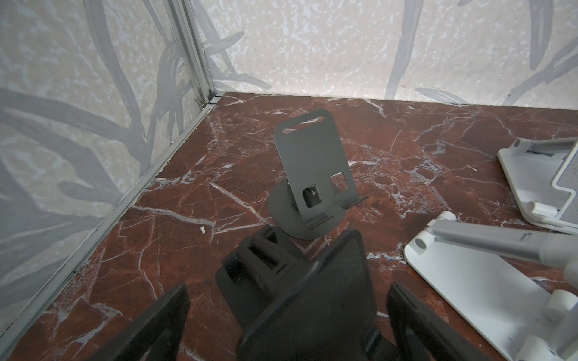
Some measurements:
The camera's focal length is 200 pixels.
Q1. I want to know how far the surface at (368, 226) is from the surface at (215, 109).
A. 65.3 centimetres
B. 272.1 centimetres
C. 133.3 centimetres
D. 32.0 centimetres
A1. D.

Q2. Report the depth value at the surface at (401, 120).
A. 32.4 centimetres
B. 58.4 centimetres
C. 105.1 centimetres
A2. A.

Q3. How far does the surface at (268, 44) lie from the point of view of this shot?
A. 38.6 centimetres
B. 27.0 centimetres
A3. A.

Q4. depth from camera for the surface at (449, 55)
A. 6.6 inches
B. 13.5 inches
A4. B.

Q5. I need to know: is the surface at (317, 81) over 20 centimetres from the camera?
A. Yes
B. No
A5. A.

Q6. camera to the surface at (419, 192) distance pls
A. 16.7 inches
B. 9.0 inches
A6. B.

